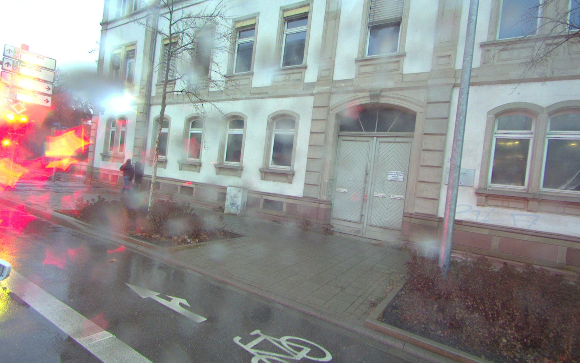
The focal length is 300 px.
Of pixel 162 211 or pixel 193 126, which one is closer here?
pixel 162 211

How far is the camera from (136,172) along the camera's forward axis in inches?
492

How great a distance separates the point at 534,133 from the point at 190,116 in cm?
1241

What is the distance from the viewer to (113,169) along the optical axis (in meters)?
16.5

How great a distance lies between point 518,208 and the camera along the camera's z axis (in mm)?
7209

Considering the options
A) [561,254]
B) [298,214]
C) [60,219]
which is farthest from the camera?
[298,214]

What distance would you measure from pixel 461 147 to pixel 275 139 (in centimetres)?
625

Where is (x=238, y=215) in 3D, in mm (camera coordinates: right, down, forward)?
(-1985, 935, 11212)

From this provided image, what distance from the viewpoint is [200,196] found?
42.5 ft

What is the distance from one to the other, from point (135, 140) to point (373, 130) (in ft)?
39.6

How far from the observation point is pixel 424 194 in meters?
8.21

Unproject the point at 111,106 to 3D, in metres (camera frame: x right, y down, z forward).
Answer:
(-10.18, -4.50, 16.86)

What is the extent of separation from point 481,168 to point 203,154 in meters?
10.3

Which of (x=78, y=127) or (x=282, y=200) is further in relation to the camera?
(x=78, y=127)

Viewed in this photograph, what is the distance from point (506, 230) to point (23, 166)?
3934 centimetres

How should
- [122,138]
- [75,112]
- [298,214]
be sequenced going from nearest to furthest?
[298,214]
[75,112]
[122,138]

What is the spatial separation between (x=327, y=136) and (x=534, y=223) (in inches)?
234

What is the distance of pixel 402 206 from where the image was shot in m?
9.01

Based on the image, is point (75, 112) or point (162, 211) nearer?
point (162, 211)

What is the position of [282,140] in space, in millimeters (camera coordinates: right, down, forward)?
(-316, -1760, 11032)

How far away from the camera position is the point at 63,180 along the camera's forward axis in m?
14.6

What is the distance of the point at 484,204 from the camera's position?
297 inches

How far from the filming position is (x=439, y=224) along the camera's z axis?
8009 mm
